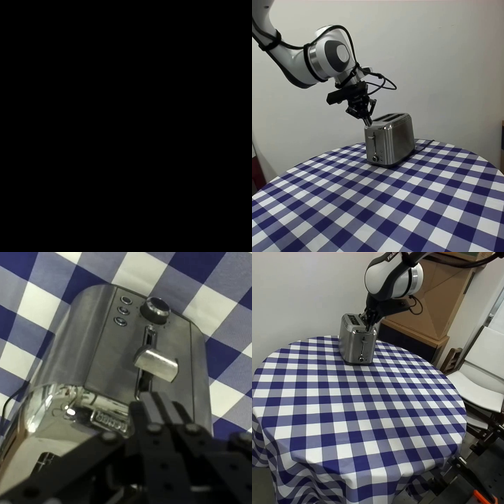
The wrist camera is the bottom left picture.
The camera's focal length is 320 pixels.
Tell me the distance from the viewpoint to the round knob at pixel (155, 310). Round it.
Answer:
That's 29 cm.
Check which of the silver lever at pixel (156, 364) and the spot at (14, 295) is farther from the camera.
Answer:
The spot at (14, 295).
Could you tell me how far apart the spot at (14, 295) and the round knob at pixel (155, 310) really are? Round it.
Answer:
About 17 cm, straight-line.
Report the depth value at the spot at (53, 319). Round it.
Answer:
Maybe 36 cm.
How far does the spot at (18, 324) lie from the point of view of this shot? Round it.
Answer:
About 37 cm.
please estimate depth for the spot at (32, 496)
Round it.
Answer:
Around 9 cm.
